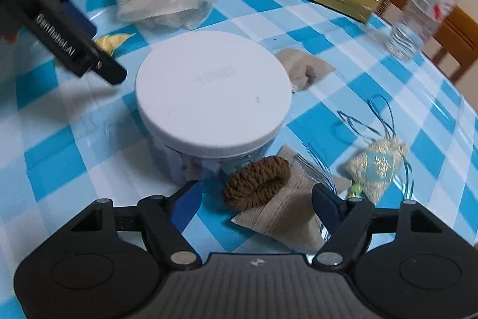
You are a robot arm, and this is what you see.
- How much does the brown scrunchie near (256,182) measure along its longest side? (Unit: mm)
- Estimated 49 millimetres.
